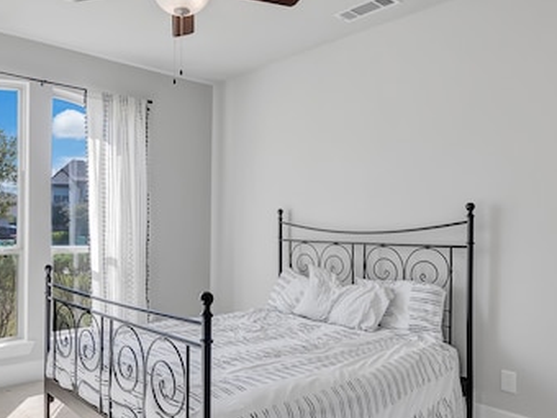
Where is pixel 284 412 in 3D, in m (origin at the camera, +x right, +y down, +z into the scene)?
(0.01, 0.85, 2.12)

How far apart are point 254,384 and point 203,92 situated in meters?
3.63

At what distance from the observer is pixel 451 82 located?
3666 millimetres

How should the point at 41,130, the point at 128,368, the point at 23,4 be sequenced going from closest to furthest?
1. the point at 128,368
2. the point at 23,4
3. the point at 41,130

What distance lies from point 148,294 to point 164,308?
0.31 metres

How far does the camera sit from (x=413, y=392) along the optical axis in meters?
2.84

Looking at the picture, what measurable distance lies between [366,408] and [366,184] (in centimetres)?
196

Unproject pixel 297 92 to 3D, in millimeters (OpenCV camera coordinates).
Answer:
(138, -1025, 4565)

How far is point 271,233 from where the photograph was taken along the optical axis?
473 cm

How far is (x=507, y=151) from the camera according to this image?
3412 millimetres

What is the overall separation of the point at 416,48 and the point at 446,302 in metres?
1.78

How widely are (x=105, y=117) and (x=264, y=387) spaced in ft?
9.62

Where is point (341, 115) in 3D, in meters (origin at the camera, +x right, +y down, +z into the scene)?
(0.48, -0.75, 4.25)

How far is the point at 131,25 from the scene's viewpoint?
3.64 m

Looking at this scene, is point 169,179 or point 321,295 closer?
point 321,295

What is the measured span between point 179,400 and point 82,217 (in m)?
2.63

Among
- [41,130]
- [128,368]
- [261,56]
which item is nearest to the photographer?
[128,368]

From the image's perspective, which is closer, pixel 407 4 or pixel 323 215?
pixel 407 4

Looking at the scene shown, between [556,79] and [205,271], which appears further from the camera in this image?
[205,271]

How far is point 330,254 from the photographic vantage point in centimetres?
431

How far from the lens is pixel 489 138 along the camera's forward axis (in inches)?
137

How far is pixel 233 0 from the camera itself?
3353 millimetres

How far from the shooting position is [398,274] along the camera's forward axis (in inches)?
153
